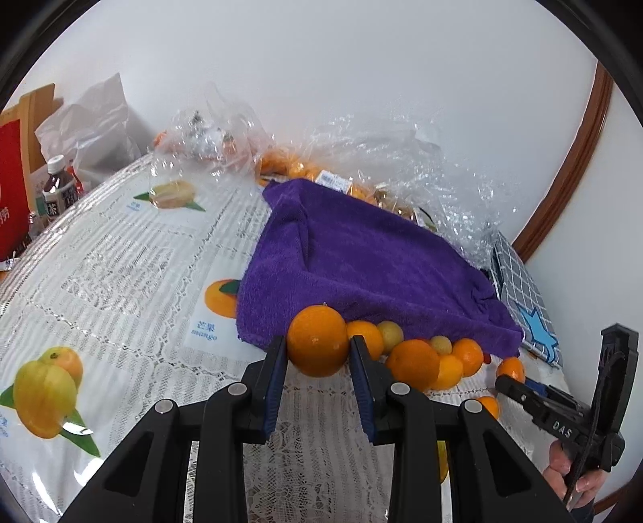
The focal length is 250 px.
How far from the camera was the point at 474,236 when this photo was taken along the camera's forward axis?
402 millimetres

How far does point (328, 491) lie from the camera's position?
9.6cm

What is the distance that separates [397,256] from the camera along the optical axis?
0.329 meters

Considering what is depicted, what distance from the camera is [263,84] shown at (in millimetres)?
353

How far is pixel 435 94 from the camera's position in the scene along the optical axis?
36.1 centimetres

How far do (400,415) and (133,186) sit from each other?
1.078 ft

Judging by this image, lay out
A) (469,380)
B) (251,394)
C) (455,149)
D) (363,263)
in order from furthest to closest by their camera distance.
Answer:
(455,149) → (363,263) → (469,380) → (251,394)

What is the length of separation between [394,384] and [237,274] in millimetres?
151

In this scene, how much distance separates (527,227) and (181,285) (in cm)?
87.7

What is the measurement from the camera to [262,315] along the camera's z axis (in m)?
0.156

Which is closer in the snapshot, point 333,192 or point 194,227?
point 194,227

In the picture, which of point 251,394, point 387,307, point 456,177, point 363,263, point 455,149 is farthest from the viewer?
point 455,149

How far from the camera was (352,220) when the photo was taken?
0.345 meters

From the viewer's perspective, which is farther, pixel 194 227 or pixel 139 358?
pixel 194 227

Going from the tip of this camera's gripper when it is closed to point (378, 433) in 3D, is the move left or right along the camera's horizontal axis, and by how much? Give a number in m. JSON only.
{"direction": "right", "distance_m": 0.019}

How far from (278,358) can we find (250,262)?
0.361 feet

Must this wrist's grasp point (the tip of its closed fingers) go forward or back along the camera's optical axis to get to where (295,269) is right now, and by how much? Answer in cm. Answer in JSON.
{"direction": "forward", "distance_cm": 3.8}

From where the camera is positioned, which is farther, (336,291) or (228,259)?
(228,259)

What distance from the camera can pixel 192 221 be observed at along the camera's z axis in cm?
21.9

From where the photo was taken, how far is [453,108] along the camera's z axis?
0.376m

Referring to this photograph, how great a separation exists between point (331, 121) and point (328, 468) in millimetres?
503

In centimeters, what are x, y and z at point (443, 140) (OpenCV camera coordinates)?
(27.4, -30.2, 43.2)

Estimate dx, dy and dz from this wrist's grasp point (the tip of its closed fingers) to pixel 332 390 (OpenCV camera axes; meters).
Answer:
(0.010, 0.038, 0.019)

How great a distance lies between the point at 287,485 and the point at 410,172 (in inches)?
19.64

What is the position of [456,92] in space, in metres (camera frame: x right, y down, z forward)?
(0.293, -0.392, 0.350)

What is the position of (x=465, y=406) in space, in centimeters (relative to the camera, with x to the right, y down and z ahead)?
(5.1, 4.4, 6.6)

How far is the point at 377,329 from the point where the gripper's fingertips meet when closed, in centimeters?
5.8
